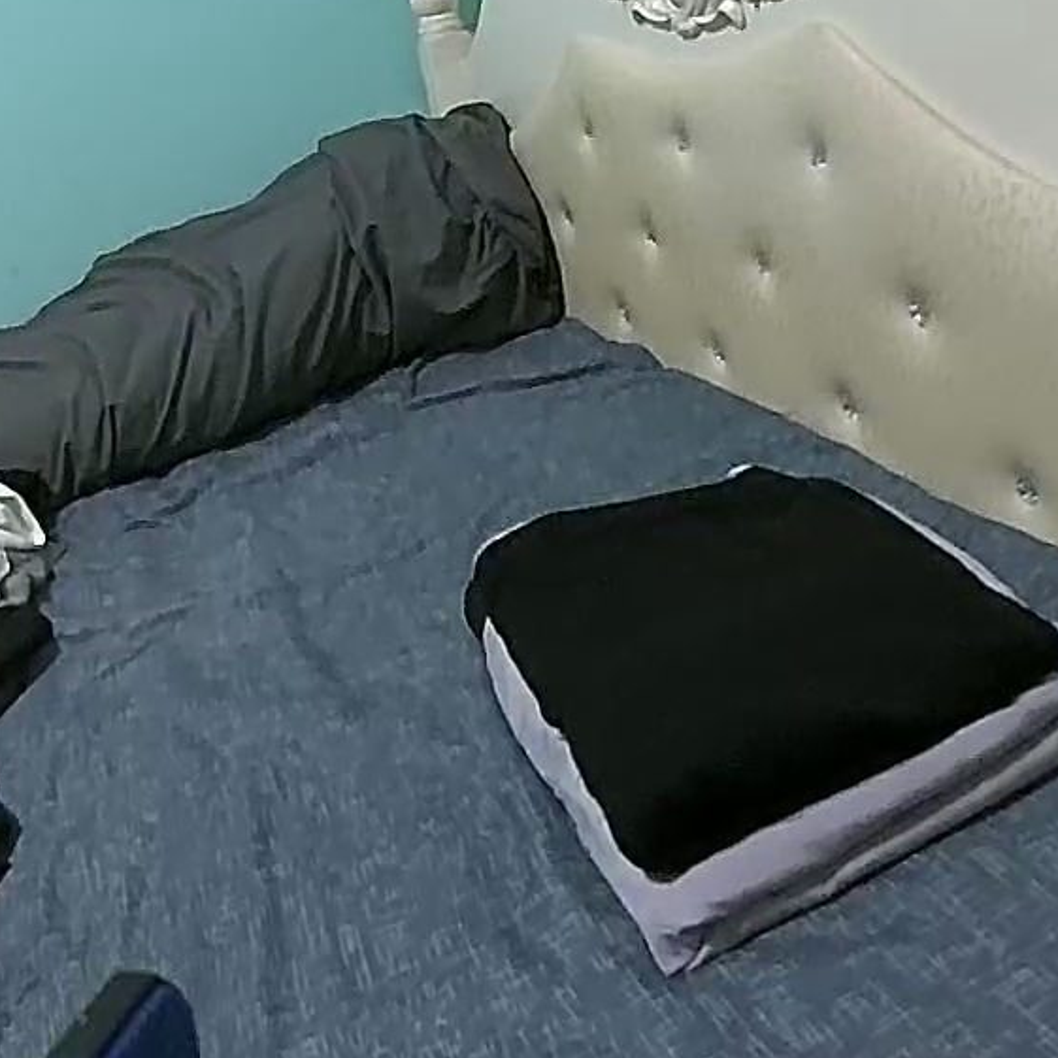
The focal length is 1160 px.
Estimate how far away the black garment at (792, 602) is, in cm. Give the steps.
Physical size ≈ 22.6 cm
Endpoints: (552, 724), (926, 535)
Size in pixels = sqrt((926 - 552)^2 + (724 - 535)^2) = 419 px
Depth = focal length * physical size / size in pixels = 1160 * 22.6 / 419 = 62.6 cm
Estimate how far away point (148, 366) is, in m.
1.188
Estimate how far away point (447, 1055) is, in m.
0.493
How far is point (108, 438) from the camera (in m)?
1.181
